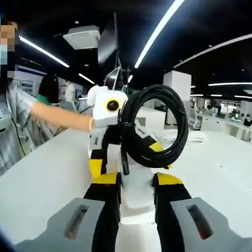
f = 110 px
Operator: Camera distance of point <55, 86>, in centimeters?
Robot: About 82.4 centimetres.
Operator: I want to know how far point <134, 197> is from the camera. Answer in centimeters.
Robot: 10.1 centimetres or so.
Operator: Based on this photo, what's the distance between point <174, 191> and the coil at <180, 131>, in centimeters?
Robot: I'd say 9.1 centimetres.
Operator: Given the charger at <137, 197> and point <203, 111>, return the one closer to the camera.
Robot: That would be the charger at <137, 197>.
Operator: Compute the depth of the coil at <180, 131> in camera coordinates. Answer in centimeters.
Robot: About 13.9 centimetres from the camera.
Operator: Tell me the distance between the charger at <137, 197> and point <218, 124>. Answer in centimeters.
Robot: Straight line: 265.0 centimetres.
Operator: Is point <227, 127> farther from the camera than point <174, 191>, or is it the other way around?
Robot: Point <227, 127> is further away.
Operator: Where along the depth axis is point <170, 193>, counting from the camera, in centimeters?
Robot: It's about 6.8 centimetres away.
